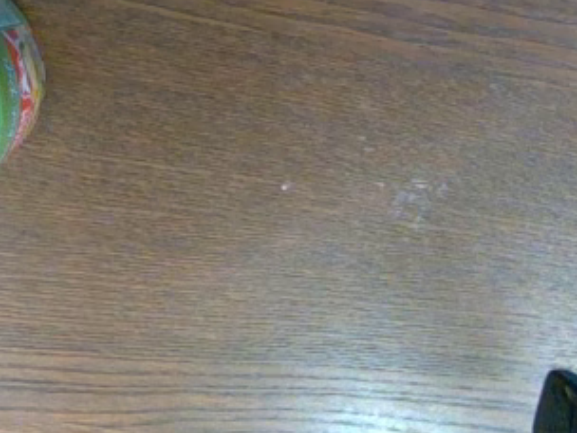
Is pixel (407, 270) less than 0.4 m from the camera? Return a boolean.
True
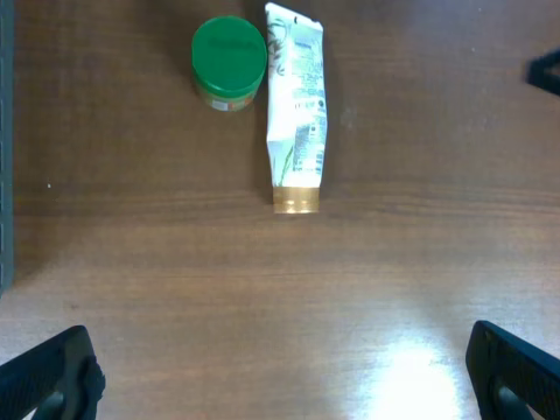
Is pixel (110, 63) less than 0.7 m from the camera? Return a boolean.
True
